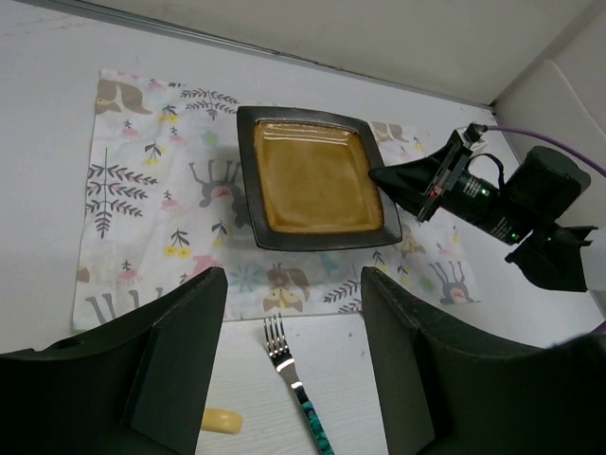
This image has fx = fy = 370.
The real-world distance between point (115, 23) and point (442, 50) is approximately 24.4 inches.
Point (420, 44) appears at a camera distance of 29.4 inches.
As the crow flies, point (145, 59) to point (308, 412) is 20.4 inches.
